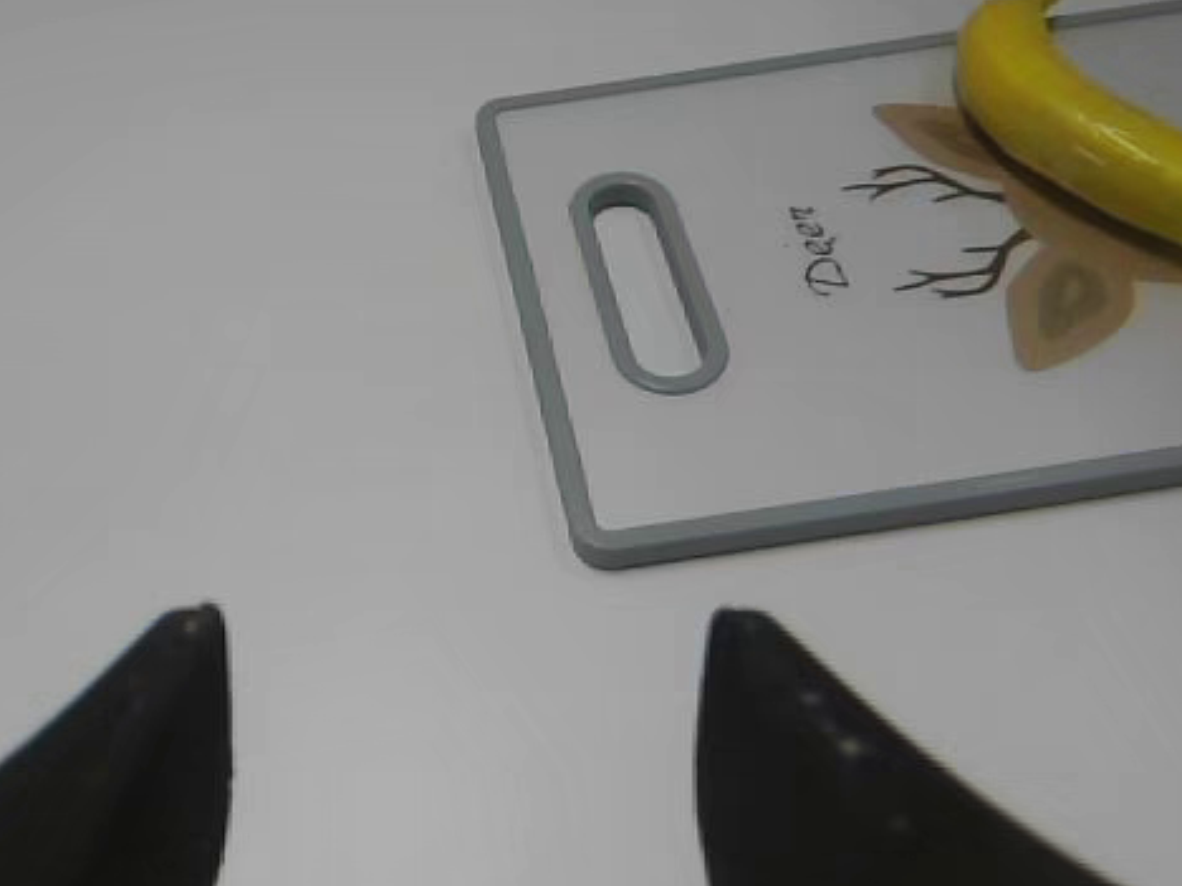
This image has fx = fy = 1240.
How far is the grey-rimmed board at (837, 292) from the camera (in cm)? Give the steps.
Actual size: about 22.5 cm
Opposite edges: (527, 338), (1156, 245)
Apparent size = sqrt((1156 - 527)^2 + (338 - 245)^2) = 636 px
Depth = focal length * actual size / apparent size = 1240 * 22.5 / 636 = 43.9 cm
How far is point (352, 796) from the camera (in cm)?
34.5
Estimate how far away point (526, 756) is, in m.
0.348
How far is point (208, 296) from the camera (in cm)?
47.1
